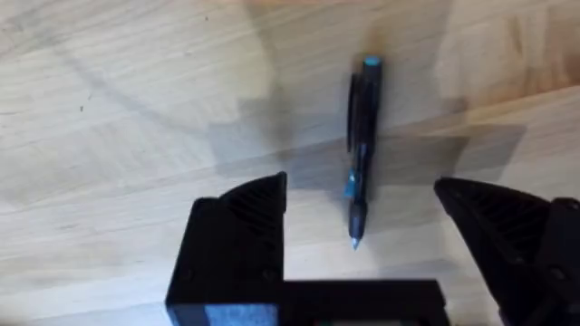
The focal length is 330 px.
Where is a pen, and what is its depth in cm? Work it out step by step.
Pixel: (362, 149)
Edge pixels: (347, 150), (373, 152)
Span in pixels = √((373 − 347)² + (152 − 150)²) = 26 px
Real span ≈ 1.6 cm
Depth = focal length × real span ÷ span in pixels = 330 × 1.6 ÷ 26 = 20.3 cm
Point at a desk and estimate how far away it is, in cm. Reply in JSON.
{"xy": [110, 109], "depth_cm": 19.2}
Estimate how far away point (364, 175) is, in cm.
21.1
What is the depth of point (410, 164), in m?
0.21
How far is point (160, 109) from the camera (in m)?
0.19
